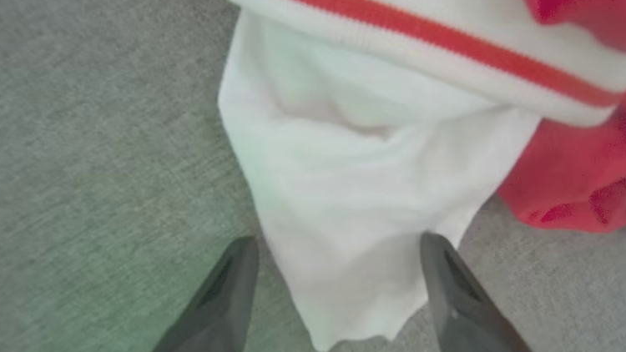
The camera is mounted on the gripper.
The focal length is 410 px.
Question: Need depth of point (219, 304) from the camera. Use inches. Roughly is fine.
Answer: The depth is 3 inches.

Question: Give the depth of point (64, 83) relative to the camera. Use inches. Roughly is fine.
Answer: Depth: 4 inches.

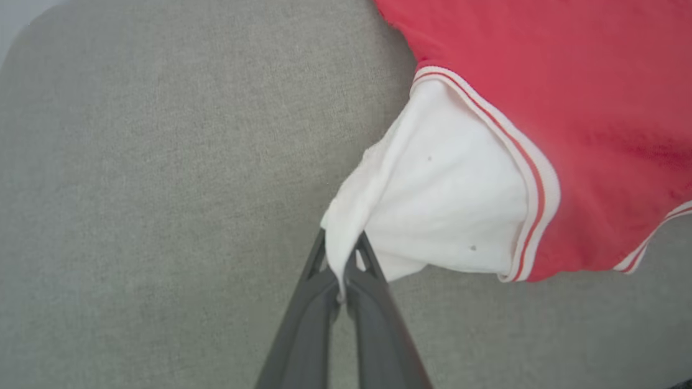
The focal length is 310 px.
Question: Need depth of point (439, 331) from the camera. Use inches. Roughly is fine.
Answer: The depth is 7 inches.

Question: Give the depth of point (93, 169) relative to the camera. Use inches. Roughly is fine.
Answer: Depth: 9 inches.

